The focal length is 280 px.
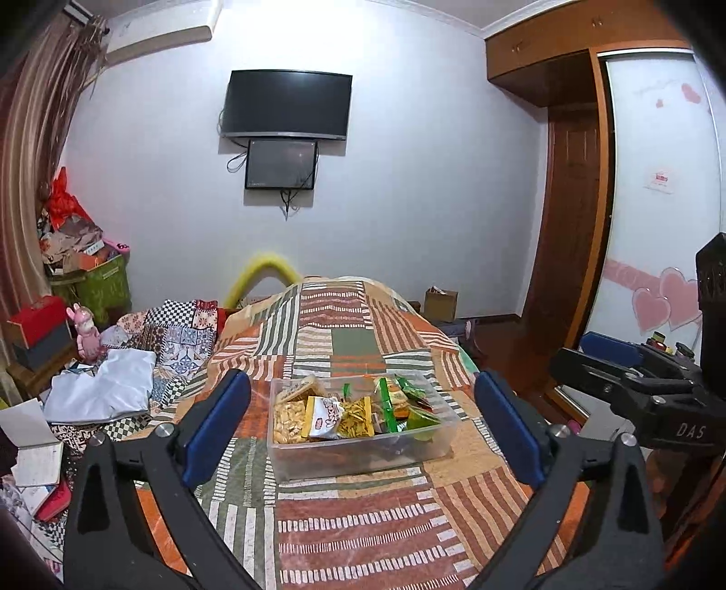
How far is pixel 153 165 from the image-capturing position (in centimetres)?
120.4

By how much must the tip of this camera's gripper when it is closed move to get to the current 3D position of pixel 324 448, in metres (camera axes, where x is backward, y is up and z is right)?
(-0.159, -0.147, -0.047)

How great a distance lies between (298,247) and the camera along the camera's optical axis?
165.1 centimetres

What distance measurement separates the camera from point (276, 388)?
1.314 ft

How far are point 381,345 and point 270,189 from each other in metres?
1.186

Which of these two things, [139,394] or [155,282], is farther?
[155,282]

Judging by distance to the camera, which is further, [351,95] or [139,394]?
[351,95]

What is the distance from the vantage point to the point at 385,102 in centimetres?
146.8

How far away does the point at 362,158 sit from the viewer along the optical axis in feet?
5.137

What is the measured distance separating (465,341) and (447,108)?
5.231ft

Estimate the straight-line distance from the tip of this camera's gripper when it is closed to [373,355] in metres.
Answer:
0.506

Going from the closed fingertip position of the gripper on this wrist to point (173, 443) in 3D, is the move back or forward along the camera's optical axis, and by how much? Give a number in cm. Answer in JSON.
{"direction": "back", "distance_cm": 7.0}

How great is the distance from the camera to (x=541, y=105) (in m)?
1.685

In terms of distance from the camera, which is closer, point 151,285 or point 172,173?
point 172,173

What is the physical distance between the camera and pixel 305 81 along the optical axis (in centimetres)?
124.4

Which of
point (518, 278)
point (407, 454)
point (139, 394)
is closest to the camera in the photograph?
point (407, 454)

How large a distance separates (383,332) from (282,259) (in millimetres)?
1116

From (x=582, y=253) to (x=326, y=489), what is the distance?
2.203 metres

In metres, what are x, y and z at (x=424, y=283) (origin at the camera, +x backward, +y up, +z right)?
(-1.980, 0.066, 0.435)

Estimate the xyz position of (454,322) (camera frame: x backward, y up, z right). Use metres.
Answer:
(-1.745, -0.191, 0.591)

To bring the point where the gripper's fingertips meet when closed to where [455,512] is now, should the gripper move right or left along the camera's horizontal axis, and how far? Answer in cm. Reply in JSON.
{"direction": "right", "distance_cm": 11.2}

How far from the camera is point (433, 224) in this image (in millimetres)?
1842

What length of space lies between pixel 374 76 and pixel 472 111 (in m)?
0.771

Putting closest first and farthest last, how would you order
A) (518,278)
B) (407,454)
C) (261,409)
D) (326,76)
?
(407,454) < (261,409) < (326,76) < (518,278)

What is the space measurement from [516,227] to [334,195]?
60.26 inches

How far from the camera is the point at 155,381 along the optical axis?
2.043ft

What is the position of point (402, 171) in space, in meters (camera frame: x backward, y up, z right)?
(-1.657, 0.779, 0.245)
